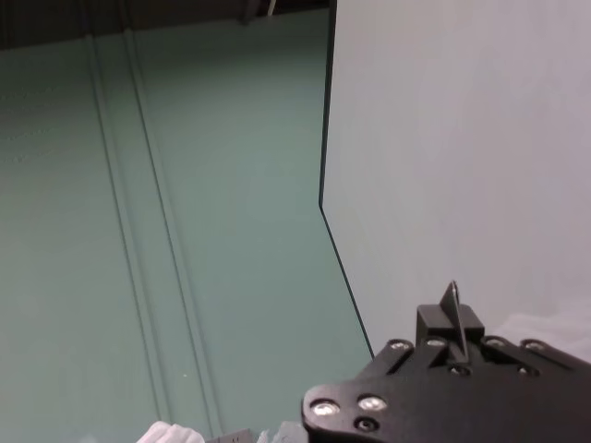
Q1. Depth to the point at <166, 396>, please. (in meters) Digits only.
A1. 1.387

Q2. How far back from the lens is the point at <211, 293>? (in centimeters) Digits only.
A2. 150.6

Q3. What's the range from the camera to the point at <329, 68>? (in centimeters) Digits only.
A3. 62.8

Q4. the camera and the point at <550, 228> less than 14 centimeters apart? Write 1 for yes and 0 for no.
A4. 0

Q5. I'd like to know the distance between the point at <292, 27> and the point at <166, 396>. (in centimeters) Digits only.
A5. 125.3

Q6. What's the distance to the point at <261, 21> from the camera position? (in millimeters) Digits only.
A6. 1907

